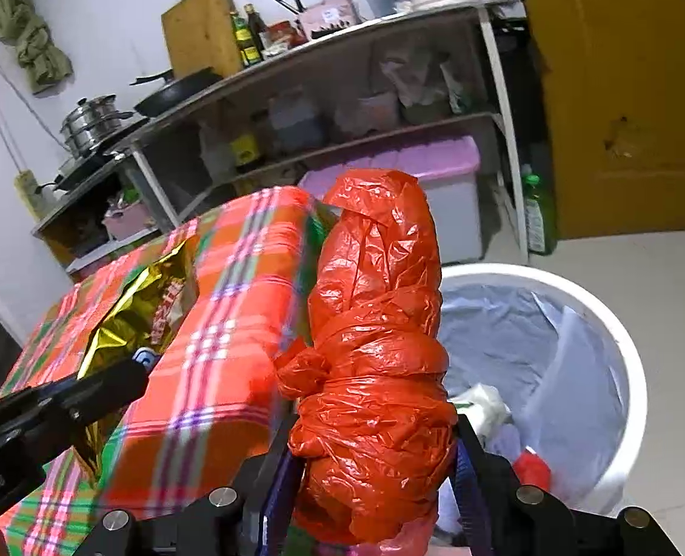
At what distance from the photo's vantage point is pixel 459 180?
890 mm

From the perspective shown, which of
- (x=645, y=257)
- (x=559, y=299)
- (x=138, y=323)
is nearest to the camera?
(x=138, y=323)

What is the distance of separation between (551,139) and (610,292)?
43.5 cm

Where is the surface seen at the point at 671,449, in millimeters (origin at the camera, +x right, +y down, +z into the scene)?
(626, 300, 442)

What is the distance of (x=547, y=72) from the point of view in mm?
726

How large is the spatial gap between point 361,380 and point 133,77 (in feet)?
5.656

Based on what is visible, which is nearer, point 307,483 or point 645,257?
point 307,483

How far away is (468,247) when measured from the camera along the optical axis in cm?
103.4

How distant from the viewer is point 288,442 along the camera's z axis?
9.3 cm

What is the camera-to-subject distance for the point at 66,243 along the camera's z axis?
130.8cm

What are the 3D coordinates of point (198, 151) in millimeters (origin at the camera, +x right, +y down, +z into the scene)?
(-540, -489, 1275)

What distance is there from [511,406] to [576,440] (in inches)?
4.44

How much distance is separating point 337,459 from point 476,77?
1218 millimetres

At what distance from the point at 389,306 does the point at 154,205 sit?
116.9cm

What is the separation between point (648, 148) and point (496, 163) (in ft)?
1.851

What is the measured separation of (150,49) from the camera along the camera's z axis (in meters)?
1.168

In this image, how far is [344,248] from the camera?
0.380 feet

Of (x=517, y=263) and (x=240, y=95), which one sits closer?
(x=517, y=263)

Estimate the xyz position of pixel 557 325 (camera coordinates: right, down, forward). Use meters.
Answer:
(0.173, 0.034, 0.264)

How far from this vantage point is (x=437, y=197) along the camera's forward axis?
0.938m

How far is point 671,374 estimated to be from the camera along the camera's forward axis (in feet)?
1.813

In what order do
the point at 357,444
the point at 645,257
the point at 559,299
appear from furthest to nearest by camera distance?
1. the point at 645,257
2. the point at 559,299
3. the point at 357,444
